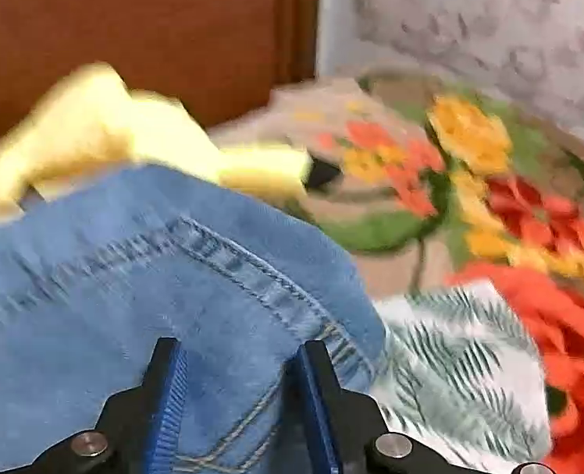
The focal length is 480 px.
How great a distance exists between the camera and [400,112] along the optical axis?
99.7cm

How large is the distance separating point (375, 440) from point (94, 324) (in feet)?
0.35

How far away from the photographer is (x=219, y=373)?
0.14 m

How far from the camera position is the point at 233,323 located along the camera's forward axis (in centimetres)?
15.5

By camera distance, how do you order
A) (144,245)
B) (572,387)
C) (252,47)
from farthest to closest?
1. (252,47)
2. (572,387)
3. (144,245)

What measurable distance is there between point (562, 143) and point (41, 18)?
1.05 meters

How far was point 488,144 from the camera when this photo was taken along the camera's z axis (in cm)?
95.3

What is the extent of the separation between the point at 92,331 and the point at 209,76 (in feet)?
2.58

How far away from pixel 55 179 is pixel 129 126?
0.09 meters

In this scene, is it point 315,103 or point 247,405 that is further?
point 315,103

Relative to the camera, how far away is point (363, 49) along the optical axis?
1903 mm

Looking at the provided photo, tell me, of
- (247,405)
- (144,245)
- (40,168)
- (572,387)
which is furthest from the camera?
(572,387)

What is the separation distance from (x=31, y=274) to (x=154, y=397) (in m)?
0.10

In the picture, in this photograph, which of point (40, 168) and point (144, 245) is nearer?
point (144, 245)

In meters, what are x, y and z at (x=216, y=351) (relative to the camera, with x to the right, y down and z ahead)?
(-0.023, 0.035, 0.147)

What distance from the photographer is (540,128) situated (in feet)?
3.39

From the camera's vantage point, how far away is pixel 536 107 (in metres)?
1.58

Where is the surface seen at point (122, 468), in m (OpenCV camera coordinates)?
(-0.031, 0.044, 0.082)

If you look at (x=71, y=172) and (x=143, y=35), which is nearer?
(x=71, y=172)

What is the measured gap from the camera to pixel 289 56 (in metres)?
1.01

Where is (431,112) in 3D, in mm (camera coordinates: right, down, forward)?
(304, -265, 1016)

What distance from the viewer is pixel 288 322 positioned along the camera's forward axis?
158 millimetres

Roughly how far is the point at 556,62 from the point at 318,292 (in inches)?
66.61
